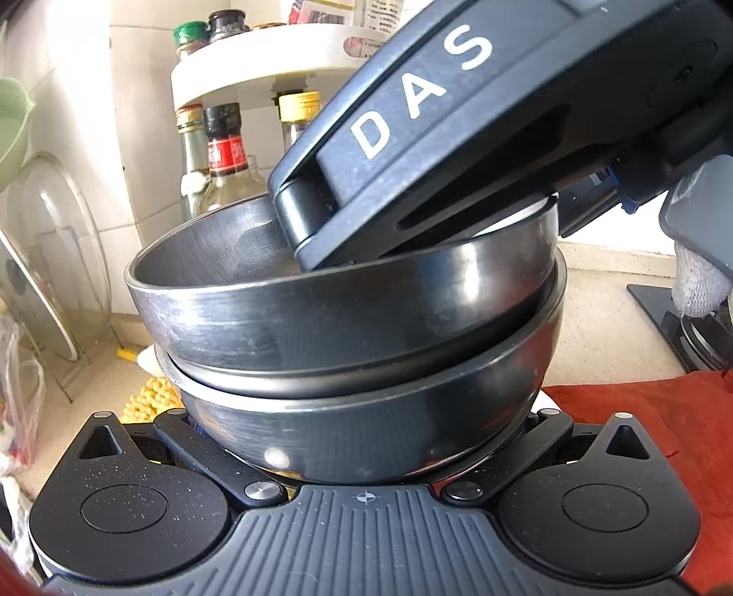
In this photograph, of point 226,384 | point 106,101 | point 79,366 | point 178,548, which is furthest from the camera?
point 79,366

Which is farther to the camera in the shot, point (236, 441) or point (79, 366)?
point (79, 366)

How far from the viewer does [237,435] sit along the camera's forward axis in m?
0.065

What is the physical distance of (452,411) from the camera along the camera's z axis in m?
0.060

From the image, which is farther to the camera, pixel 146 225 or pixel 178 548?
pixel 146 225

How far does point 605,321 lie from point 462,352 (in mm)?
582

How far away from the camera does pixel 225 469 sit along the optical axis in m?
0.067

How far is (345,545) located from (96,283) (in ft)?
1.924

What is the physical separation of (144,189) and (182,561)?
47.7 cm

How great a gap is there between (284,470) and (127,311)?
0.531 m

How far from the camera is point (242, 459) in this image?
0.072 metres

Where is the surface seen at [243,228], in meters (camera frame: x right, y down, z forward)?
(-0.054, -0.036, 0.140)

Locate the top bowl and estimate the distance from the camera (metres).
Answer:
[321, 317], 0.050 metres

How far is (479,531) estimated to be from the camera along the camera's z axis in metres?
0.048

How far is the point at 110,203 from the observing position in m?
0.361

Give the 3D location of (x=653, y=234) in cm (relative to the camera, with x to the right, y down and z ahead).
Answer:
(59.4, -15.9, 51.6)

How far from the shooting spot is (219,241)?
0.134m

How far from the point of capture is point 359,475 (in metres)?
0.064
